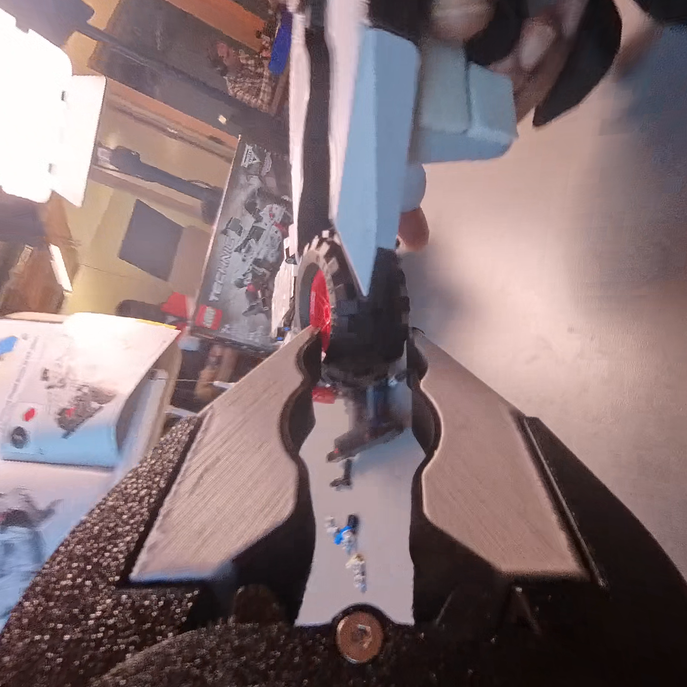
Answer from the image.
> From the camera's viewpoint, is point [27, 562] closer in than point [444, 505]? Format: JSON
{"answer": false}
> Tell me how far into the scene point [76, 245] sits, measured from the camera. Answer in metres. Format: JSON
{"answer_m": 4.315}
> Compare the depth of point [234, 190] and point [208, 59]; which is closer to the camera? Format: JSON
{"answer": "point [234, 190]"}
> Out of point [372, 6] and point [147, 243], which is closer in? Format: JSON
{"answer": "point [372, 6]"}
